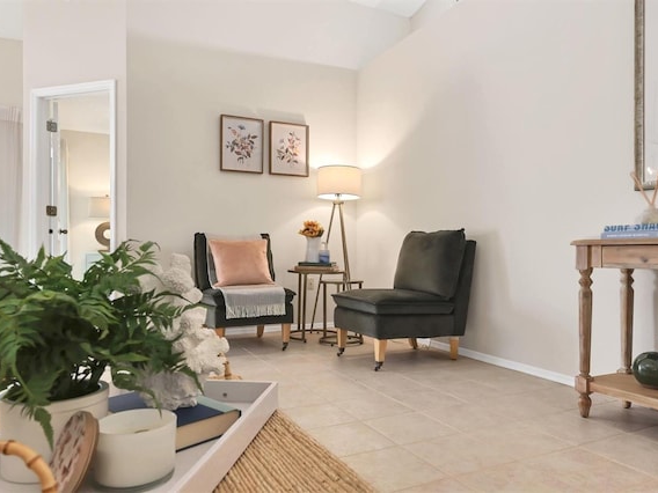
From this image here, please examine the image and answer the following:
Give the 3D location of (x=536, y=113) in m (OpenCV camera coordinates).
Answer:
(1.29, -0.82, 3.07)

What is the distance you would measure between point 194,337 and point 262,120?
12.7 feet

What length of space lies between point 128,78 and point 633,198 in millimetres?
3821

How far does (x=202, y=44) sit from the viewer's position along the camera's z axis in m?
4.50

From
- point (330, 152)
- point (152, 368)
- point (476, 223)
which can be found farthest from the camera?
point (330, 152)

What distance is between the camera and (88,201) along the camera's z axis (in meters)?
6.60

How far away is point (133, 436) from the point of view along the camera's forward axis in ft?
2.86

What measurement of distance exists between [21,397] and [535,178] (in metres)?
2.95

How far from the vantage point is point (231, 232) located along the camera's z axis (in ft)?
15.0

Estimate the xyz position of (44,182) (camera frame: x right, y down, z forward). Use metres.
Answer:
(-2.52, -0.57, 4.47)

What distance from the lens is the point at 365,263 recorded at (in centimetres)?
498

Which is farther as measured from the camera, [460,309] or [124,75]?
[124,75]

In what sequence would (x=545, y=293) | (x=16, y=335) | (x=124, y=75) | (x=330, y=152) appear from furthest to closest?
(x=330, y=152)
(x=124, y=75)
(x=545, y=293)
(x=16, y=335)

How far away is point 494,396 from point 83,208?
5.85m

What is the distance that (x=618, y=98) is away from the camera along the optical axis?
2593mm

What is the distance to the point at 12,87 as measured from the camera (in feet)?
16.6

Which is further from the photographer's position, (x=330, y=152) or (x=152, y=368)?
(x=330, y=152)

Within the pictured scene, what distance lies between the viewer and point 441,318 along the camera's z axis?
3.30 meters

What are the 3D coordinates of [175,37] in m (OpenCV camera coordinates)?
(-1.34, -1.83, 4.39)

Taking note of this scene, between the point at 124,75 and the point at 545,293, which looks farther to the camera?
the point at 124,75

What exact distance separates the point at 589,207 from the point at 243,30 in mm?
3463

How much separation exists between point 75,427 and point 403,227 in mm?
3704

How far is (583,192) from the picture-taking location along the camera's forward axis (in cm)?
277
